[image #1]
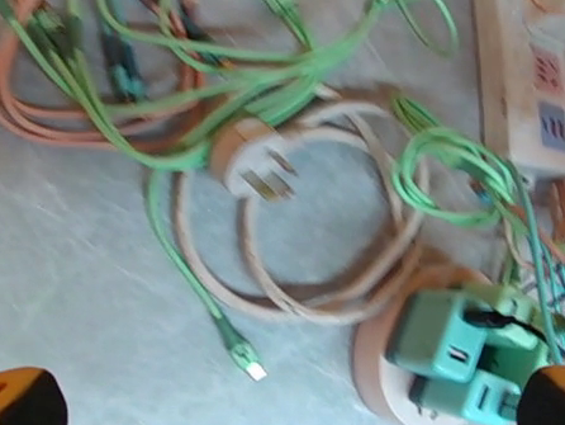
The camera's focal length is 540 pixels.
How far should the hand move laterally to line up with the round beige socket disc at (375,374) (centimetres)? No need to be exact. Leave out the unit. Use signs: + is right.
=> 5
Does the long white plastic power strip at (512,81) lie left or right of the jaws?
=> right
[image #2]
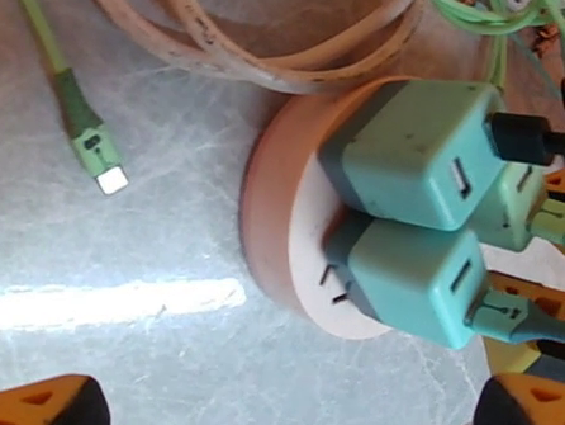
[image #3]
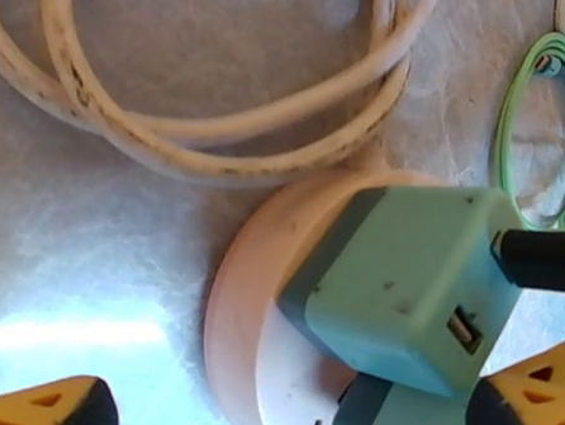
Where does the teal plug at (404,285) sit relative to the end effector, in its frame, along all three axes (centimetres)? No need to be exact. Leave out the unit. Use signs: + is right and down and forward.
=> (2, -1, 2)
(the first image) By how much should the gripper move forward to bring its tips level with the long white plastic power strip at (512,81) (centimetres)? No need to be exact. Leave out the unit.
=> 26
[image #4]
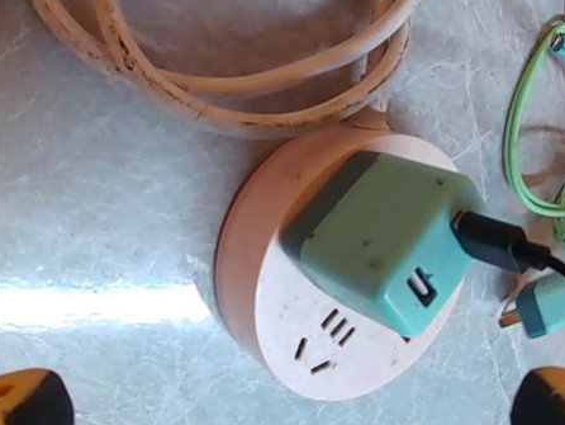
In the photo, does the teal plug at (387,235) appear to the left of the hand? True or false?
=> false
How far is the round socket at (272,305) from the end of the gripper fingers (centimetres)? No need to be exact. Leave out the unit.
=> 7
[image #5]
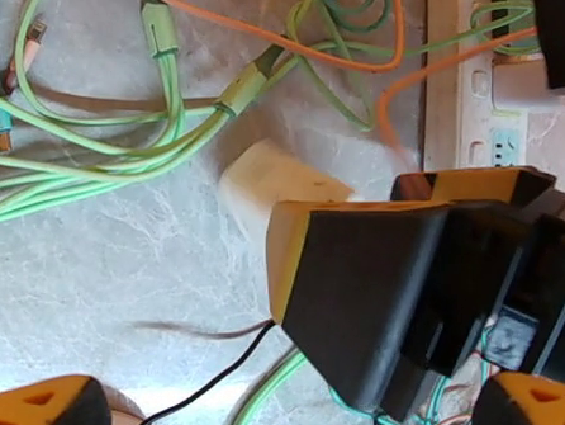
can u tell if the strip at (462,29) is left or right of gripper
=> right
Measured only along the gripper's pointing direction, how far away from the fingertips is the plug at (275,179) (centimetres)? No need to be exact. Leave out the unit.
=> 13
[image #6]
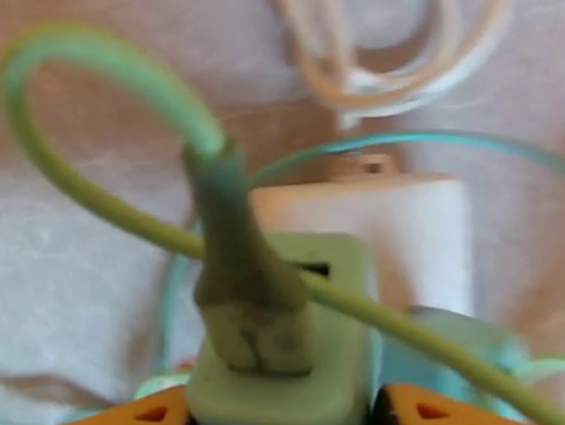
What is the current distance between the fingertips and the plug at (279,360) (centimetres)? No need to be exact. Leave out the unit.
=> 3
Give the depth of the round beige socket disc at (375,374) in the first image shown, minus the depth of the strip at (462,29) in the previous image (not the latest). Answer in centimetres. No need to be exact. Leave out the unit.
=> -4
